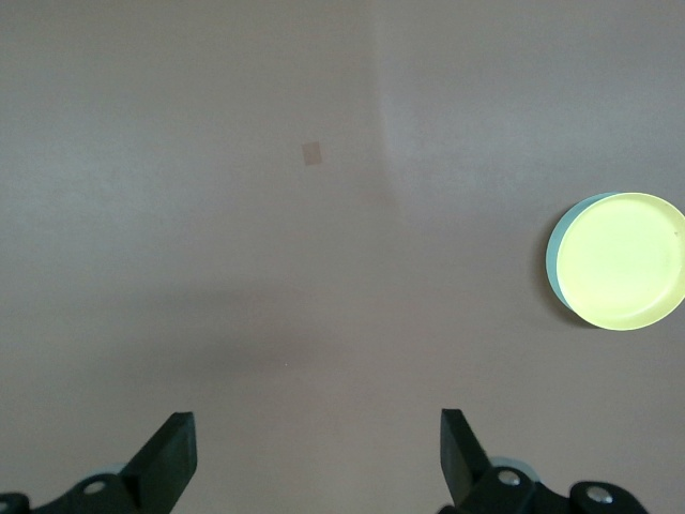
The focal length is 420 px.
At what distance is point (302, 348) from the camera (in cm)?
60.4

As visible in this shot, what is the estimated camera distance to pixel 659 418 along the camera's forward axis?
1.985 ft

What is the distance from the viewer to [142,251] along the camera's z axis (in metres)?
0.59

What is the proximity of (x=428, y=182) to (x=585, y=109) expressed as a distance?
0.23m

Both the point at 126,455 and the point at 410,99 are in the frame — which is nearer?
the point at 410,99

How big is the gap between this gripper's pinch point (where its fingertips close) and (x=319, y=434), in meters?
0.50

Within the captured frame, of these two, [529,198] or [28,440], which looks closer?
[529,198]

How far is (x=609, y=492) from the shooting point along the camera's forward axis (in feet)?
0.31

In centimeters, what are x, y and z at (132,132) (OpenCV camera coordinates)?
(-29.7, -18.0, 57.2)

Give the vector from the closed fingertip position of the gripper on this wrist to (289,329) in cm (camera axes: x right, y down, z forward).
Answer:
(-7.1, 3.6, 43.7)

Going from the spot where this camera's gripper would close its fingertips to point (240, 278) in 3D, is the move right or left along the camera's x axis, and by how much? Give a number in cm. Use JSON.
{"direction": "left", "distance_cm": 14.1}

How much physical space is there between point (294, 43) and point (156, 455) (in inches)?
21.94

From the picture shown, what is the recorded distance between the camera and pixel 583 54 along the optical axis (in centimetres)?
54.8

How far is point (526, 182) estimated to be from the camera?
1.869 feet

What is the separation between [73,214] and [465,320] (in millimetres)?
581

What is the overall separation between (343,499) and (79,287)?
0.51 meters

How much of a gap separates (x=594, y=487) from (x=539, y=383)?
570 millimetres

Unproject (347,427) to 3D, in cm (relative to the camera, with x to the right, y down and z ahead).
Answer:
(0.2, 24.8, 61.7)

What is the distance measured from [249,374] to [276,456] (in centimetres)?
13.5

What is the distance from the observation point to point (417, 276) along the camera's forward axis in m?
0.59

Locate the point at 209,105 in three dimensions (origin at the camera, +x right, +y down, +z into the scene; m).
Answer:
(-0.187, -0.214, 0.566)

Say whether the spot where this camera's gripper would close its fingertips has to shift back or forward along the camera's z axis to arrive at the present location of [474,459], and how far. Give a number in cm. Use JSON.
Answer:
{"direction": "back", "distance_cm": 5.0}

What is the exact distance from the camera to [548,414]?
1.996 ft

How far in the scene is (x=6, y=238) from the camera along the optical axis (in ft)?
1.95

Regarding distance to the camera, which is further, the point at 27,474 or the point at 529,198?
the point at 27,474
